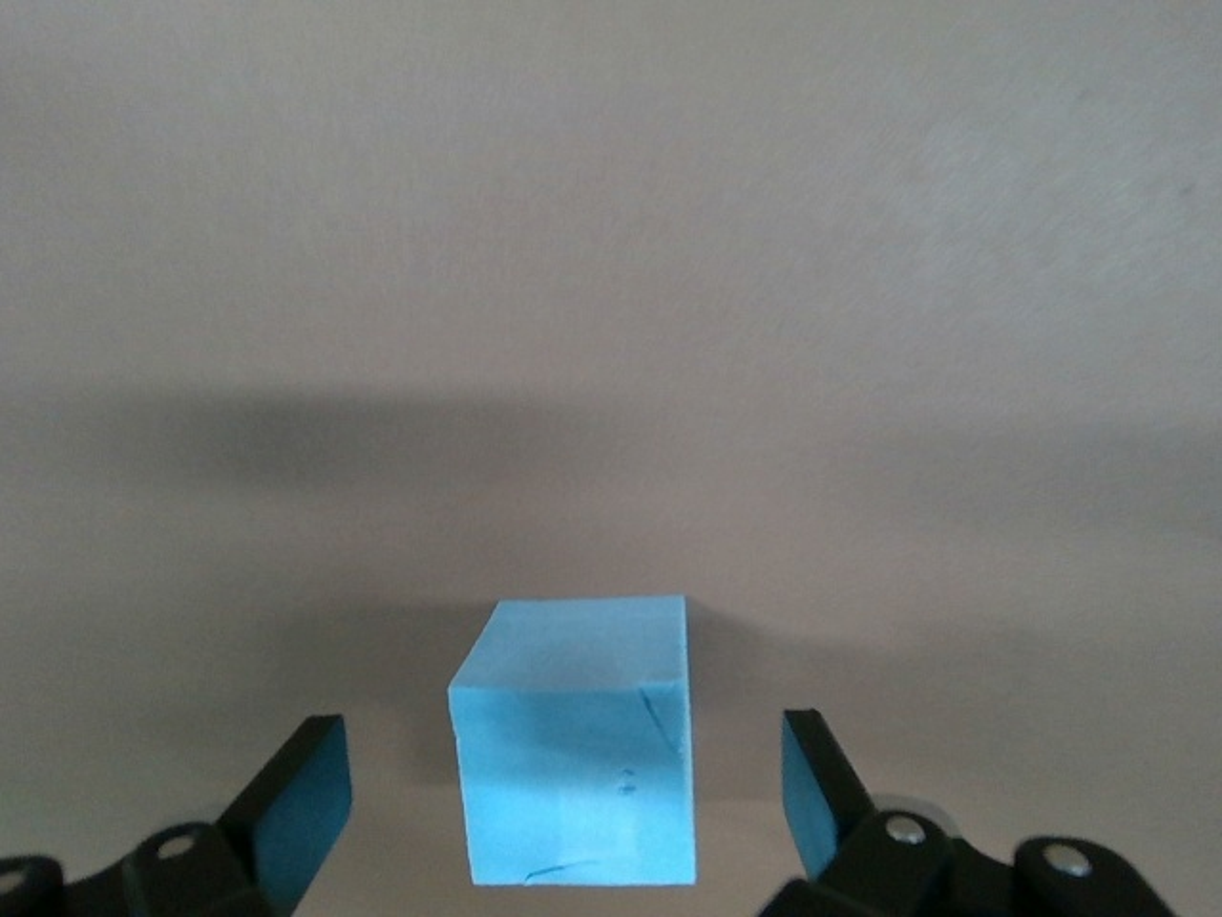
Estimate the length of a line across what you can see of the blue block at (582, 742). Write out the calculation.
Real size ~ 5.8 cm
Opposite edges: (458, 747), (689, 739)
Apparent size = sqrt((689 - 458)**2 + (747 - 739)**2) = 231 px
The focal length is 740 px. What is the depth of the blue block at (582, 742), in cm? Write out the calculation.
Distance = focal length * real size / apparent size = 740 * 5.8 / 231 = 18.6 cm
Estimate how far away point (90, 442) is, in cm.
24.6
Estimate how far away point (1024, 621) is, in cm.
23.0
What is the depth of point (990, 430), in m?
0.22
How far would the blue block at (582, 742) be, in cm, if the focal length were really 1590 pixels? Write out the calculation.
Distance = focal length * real size / apparent size = 1590 * 5.8 / 231 = 39.9 cm
